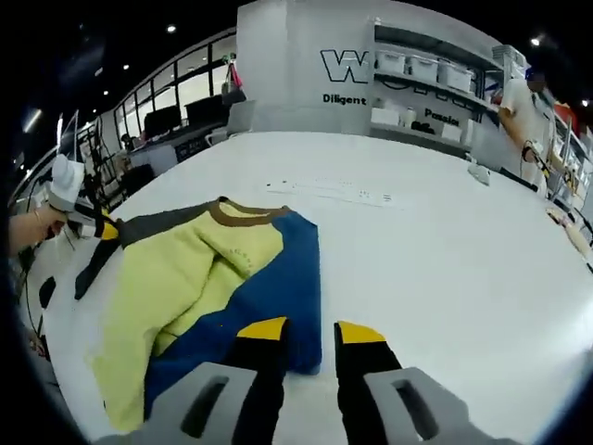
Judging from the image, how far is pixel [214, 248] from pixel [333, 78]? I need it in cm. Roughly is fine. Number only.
252
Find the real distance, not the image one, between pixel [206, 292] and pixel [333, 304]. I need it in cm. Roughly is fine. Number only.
13
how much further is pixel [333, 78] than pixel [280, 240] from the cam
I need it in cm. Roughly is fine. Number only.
159
